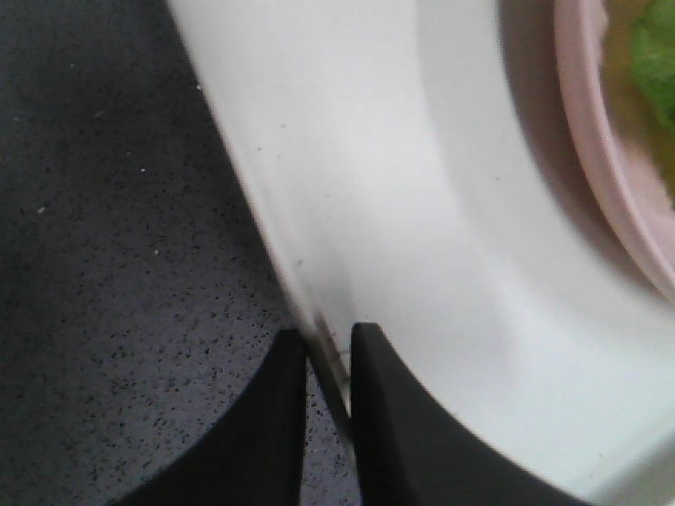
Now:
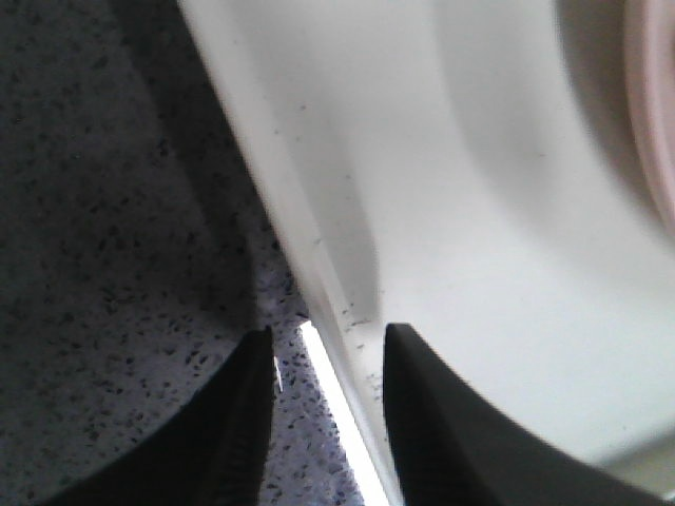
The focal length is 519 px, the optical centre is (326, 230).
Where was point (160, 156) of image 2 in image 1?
[148, 307]
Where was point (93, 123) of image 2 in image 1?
[116, 293]
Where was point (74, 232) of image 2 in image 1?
[100, 348]
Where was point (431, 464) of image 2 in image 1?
on the gripper
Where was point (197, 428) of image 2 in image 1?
on the gripper
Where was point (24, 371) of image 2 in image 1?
[62, 432]
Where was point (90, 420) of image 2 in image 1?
[96, 462]
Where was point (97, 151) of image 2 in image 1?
[117, 306]
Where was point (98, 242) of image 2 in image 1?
[112, 354]
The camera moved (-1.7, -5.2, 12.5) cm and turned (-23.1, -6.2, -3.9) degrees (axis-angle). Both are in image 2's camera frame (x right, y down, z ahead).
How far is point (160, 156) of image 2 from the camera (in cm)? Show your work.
Same point in image 1: (148, 307)
Lens distortion: small
Without the rotation = (148, 307) rotated by (23.1, 6.2, 3.9) degrees = (208, 84)
Disparity in y = 84 - 156 = -72 px
Pixels from centre = 84 - 230 = -146 px
Depth = (focal length * move down - pixels from centre * move ahead) / disparity = (519 * (-5.2) - (-146) * 12.5) / (-72) = (-2698.8 - (-1825)) / (-72) = -873.8 / (-72) = 12.1 cm
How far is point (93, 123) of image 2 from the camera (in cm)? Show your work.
Same point in image 1: (116, 293)
Lens distortion: small
Without the rotation = (116, 293) rotated by (23.1, 6.2, 3.9) degrees = (176, 68)
Disparity in x = 176 - 93 = 83 px
Pixels from centre = 176 - 326 = -150 px
Depth = (focal length * move right - pixels from centre * move ahead) / disparity = (519 * (-1.7) - (-150) * 12.5) / 83 = (-882.3 - (-1875)) / 83 = 992.7 / 83 = 12.0 cm
